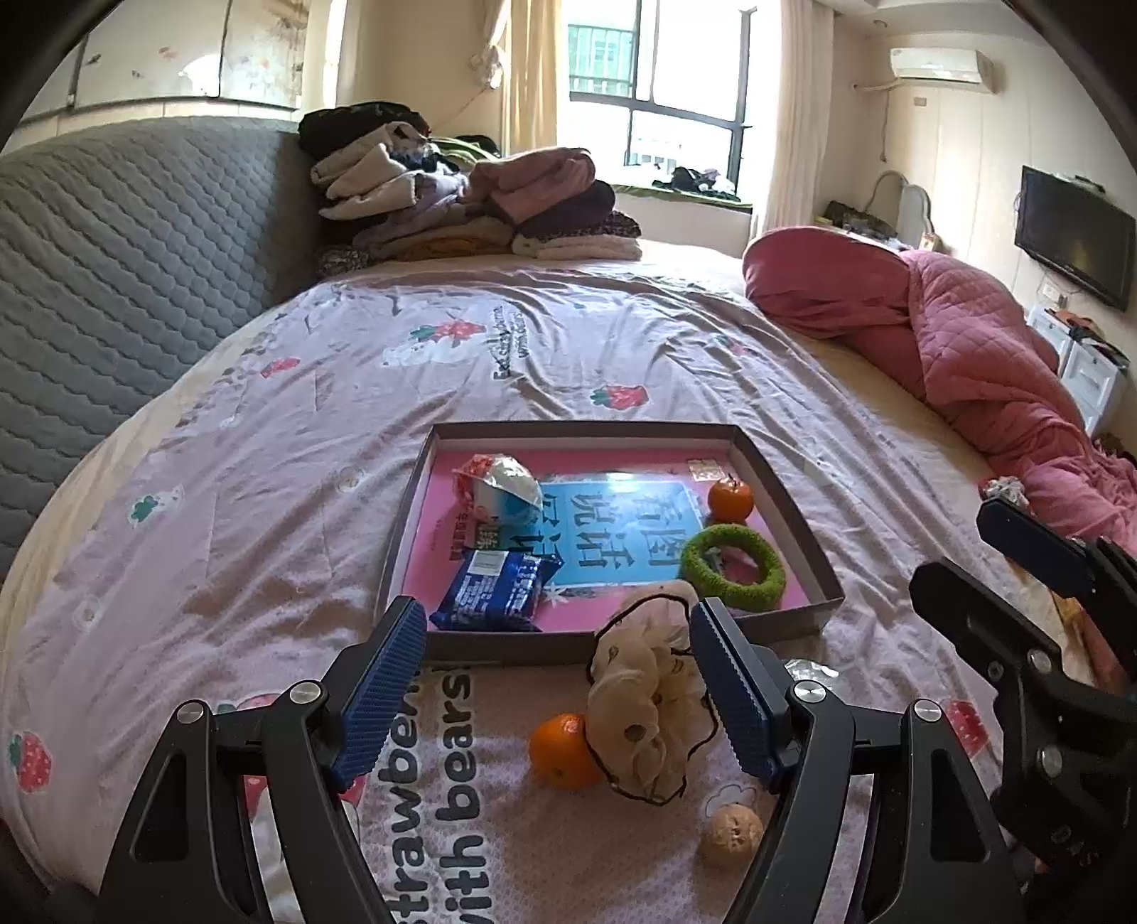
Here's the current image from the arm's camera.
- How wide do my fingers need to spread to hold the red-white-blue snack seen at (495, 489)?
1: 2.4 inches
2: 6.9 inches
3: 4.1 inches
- 1
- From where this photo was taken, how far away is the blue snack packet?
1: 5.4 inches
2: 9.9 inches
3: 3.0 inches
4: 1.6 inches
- 2
